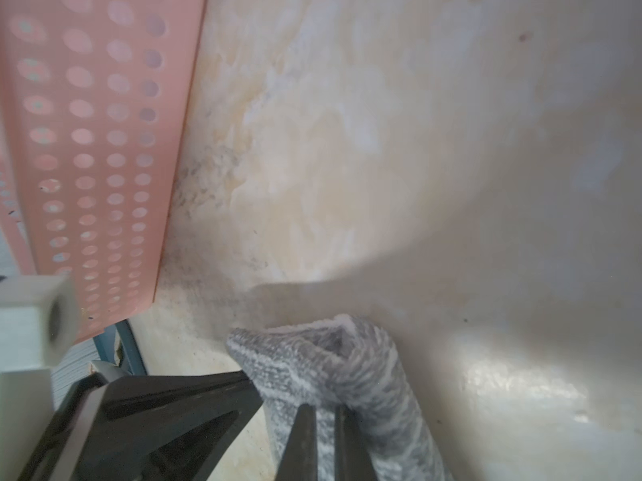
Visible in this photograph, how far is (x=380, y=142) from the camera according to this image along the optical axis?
10.0 centimetres

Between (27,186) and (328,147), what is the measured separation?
15.2 centimetres

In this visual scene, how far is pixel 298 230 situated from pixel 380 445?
0.300 ft

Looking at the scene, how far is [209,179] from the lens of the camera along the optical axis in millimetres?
179

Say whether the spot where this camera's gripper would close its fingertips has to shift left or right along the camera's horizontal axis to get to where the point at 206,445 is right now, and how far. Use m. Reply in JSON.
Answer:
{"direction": "left", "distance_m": 0.069}

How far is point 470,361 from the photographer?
9.7cm

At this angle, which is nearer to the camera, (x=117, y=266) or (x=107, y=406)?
(x=107, y=406)

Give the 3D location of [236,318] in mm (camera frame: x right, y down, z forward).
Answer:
(-62, 54, 201)

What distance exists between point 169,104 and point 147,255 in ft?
0.43

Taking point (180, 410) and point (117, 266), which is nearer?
point (180, 410)

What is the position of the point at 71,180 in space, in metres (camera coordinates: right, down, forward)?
(-0.135, -0.030, 0.154)

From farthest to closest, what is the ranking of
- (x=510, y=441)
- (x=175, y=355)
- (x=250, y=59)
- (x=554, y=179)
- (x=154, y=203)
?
(x=175, y=355)
(x=154, y=203)
(x=250, y=59)
(x=510, y=441)
(x=554, y=179)

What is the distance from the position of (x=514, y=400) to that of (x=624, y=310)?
0.04m

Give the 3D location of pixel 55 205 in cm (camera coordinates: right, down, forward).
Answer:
(-14.7, -1.8, 15.8)

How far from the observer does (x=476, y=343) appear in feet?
0.31

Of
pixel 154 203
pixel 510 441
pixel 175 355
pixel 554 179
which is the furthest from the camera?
pixel 175 355

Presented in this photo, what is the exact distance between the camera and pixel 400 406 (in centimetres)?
9.2

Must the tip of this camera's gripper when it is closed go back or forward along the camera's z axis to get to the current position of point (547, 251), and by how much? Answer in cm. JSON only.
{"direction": "back", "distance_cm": 1.8}

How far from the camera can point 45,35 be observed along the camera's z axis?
0.11 meters

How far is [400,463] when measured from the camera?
9.1cm

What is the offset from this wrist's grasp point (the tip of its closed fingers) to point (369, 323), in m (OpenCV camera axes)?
(0.016, -0.020, 0.022)

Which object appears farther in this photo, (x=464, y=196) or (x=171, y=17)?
(x=171, y=17)

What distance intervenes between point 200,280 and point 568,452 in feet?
0.76

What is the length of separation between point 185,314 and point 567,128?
28.8cm

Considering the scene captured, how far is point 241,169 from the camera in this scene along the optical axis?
15.6 cm

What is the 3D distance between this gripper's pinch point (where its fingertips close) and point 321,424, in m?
0.01

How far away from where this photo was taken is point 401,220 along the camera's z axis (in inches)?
4.00
